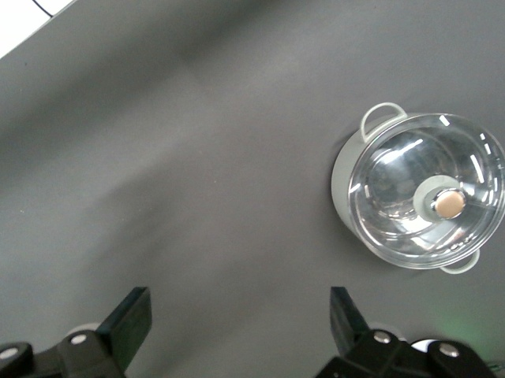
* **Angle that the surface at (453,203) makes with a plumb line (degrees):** 76 deg
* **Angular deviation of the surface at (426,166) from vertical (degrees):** 71 deg
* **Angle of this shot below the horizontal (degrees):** 79 deg
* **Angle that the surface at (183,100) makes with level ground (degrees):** 0 deg
